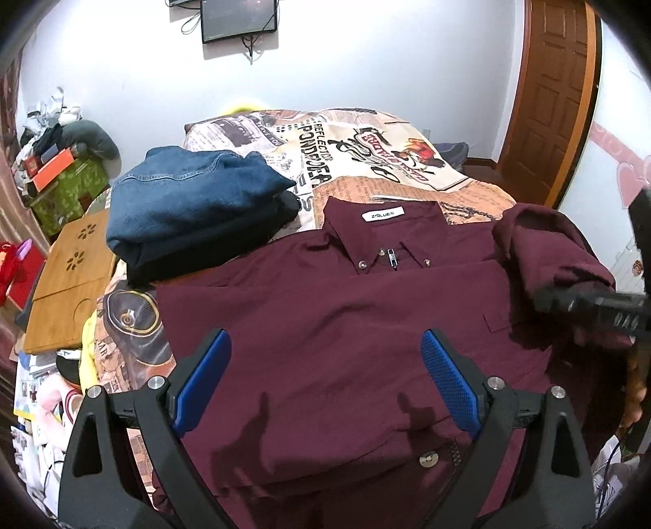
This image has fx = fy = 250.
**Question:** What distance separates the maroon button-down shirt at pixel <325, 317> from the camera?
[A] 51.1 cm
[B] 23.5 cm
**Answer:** B

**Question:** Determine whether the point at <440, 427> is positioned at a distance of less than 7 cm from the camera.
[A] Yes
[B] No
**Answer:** B

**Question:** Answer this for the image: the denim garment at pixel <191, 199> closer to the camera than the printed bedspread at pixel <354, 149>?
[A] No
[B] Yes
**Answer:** B

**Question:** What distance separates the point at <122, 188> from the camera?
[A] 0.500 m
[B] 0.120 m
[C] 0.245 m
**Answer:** C

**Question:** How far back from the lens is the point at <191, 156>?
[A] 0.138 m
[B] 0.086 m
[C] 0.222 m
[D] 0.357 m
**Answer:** D

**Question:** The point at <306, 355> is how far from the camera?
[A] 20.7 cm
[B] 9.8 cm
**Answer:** A

